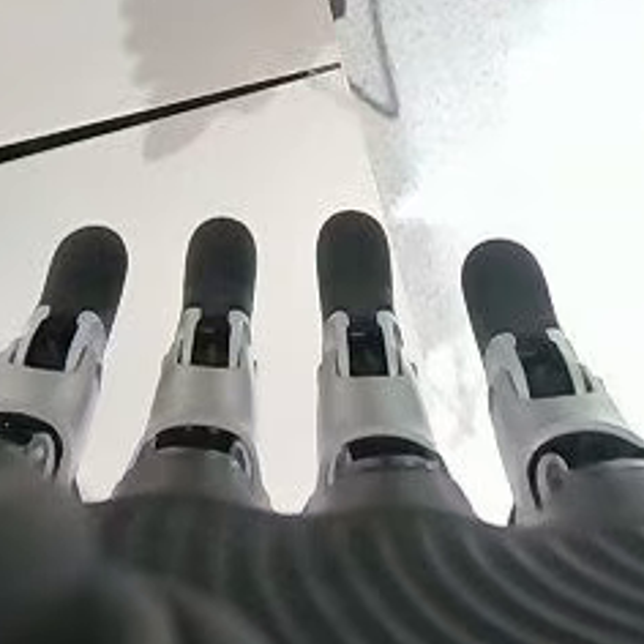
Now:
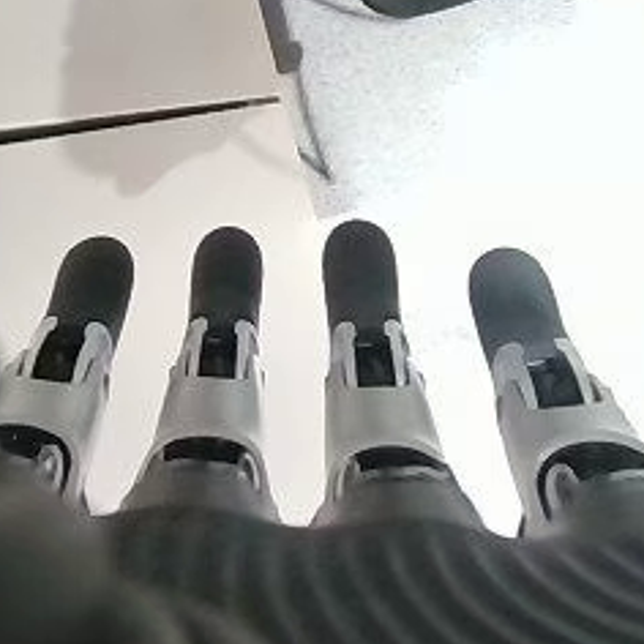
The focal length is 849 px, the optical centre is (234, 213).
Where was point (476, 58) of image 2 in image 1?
[539, 18]
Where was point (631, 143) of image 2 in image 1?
out of view
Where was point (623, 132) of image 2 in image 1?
out of view
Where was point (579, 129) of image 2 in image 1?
out of view
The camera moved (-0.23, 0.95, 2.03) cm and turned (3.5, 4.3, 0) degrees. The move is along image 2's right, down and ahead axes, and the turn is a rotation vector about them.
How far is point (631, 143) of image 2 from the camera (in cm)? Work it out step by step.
In image 1: out of view, so can't triangulate
Depth ≈ 53.7 cm
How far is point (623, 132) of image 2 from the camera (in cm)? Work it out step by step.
In image 1: out of view, so can't triangulate
Depth ≈ 53.8 cm
